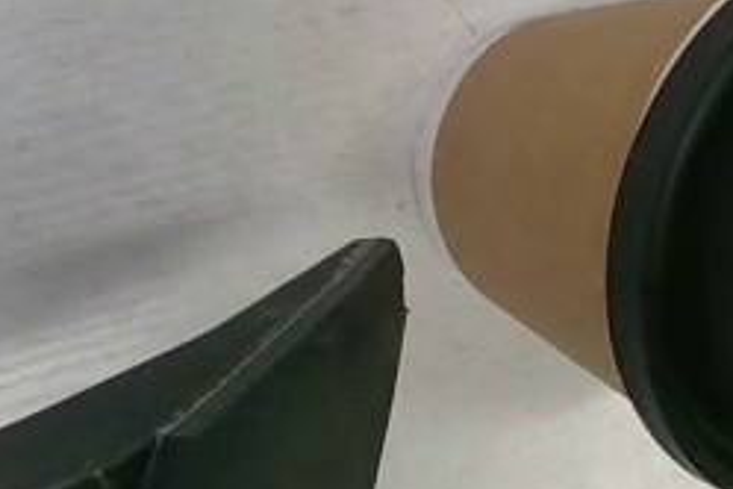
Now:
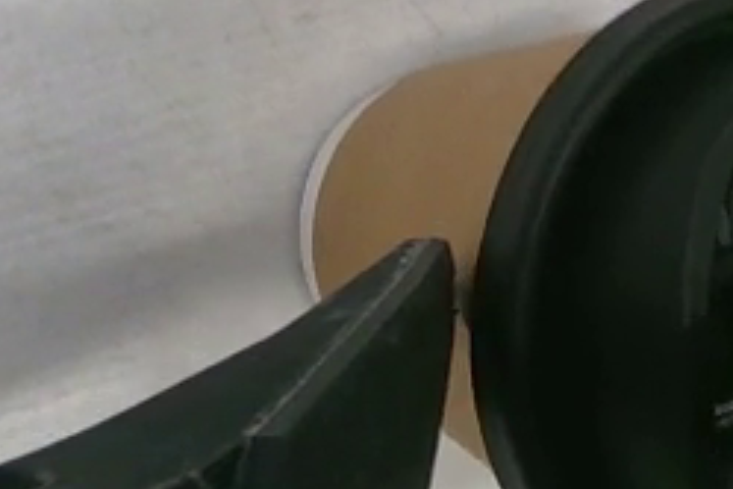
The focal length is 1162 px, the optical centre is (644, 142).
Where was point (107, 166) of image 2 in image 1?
[162, 143]
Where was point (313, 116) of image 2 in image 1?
[353, 104]
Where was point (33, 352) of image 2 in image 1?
[87, 315]
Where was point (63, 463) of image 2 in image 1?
on the gripper
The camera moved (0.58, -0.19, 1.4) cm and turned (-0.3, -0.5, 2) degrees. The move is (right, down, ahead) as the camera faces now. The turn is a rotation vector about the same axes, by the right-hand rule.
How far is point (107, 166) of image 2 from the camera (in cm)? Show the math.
Match in image 1: (162, 143)
Lens distortion: small
Without the rotation = (162, 143) rotated by (0.3, 0.5, -2) degrees = (174, 154)
Parallax in x = 174 - 107 = 67 px
Pixels from centre = 174 - 644 = -470 px
Depth = (focal length * move right - pixels from centre * move ahead) / parallax = (1162 * 0.58 - (-470) * 1.4) / 67 = (673.96 - (-658)) / 67 = 1331.96 / 67 = 19.9 cm
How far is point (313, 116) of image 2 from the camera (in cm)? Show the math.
Match in image 1: (353, 104)
Lens distortion: small
Without the rotation = (353, 104) rotated by (0.3, 0.5, -2) degrees = (362, 108)
Parallax in x = 362 - 313 = 49 px
Pixels from centre = 362 - 644 = -282 px
Depth = (focal length * move right - pixels from centre * move ahead) / parallax = (1162 * 0.58 - (-282) * 1.4) / 49 = (673.96 - (-394.8)) / 49 = 1068.76 / 49 = 21.8 cm
